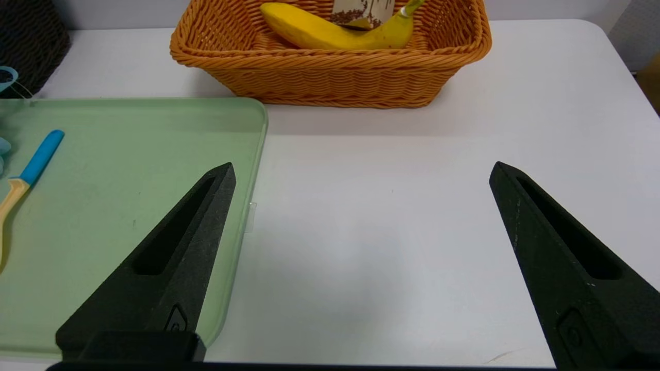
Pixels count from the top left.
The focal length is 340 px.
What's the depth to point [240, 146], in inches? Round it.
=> 14 in
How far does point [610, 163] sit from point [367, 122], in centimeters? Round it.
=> 24 cm
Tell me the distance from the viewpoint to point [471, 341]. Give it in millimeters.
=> 234 mm
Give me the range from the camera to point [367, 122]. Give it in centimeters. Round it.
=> 36 cm
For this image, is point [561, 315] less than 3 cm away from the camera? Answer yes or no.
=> No
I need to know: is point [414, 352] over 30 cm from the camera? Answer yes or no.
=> No
